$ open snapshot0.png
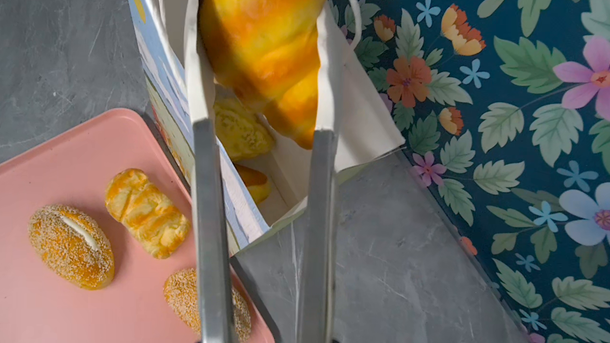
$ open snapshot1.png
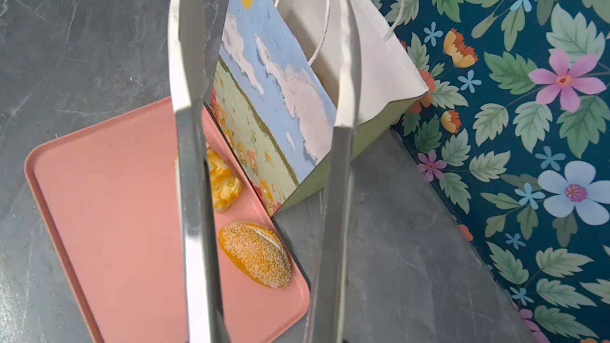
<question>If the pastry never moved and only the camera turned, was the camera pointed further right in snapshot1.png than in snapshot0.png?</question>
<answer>no</answer>
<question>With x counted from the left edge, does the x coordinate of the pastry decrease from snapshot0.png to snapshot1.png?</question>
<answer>no</answer>
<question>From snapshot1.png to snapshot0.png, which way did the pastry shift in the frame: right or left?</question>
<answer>left</answer>
